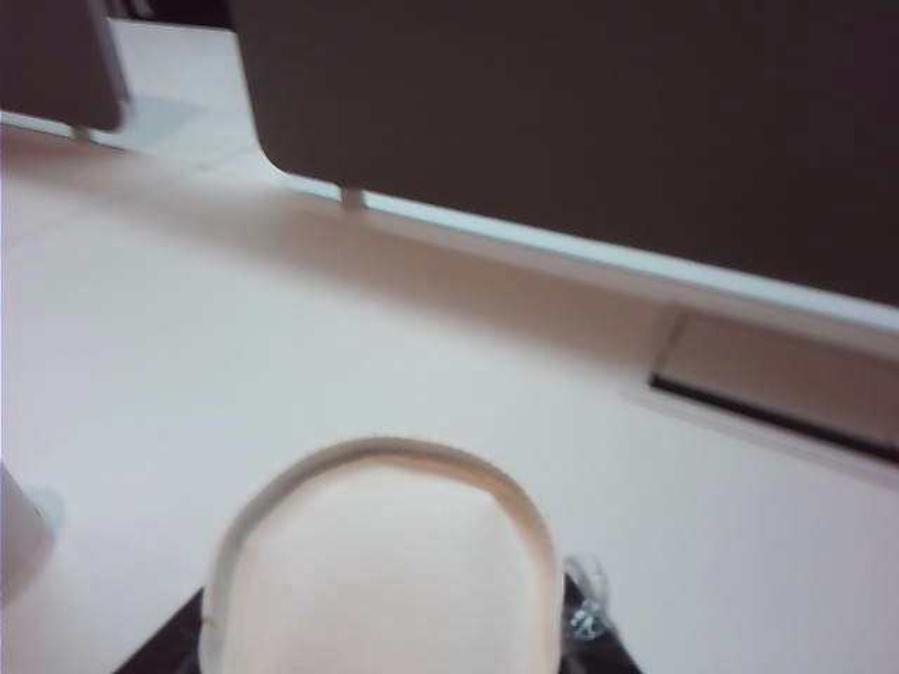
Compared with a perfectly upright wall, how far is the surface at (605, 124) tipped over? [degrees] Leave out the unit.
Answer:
1
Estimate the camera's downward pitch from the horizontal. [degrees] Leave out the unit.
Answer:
33
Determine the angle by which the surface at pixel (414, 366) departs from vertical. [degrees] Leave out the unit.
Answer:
90
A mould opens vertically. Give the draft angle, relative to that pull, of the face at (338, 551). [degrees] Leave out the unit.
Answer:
79
